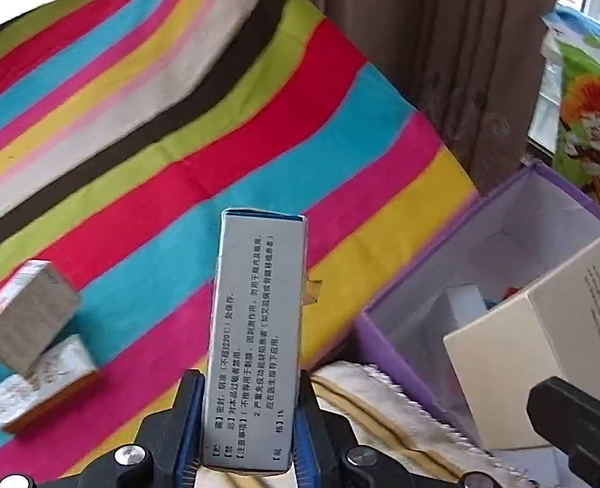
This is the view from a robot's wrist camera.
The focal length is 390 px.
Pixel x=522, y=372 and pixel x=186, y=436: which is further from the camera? pixel x=522, y=372
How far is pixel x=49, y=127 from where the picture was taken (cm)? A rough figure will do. 39
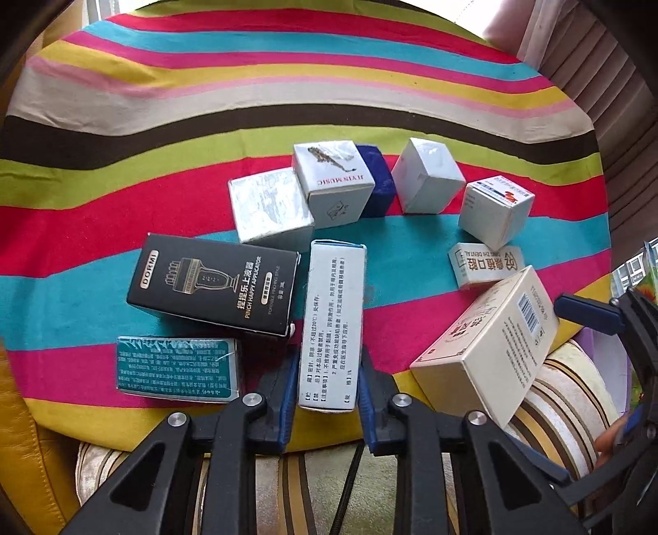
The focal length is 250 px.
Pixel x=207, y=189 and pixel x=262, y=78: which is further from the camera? pixel x=262, y=78
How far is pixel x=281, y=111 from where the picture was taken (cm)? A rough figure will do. 20
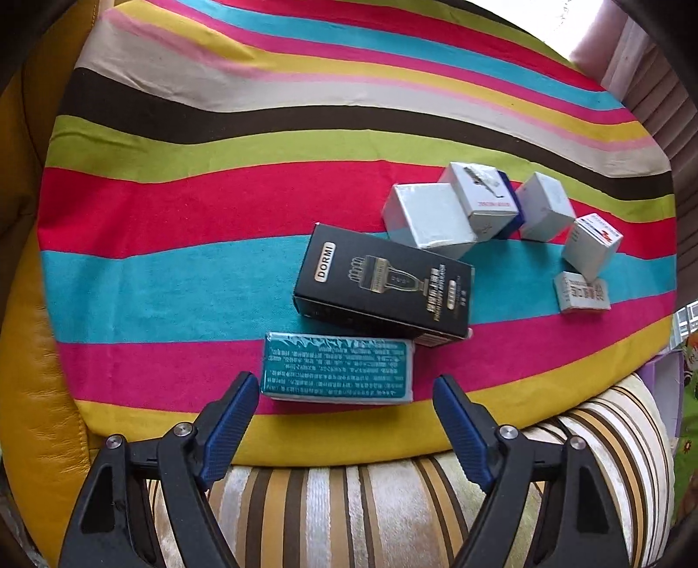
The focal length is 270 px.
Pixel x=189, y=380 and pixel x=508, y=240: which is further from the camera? pixel x=508, y=240
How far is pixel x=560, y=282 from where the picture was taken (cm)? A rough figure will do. 17
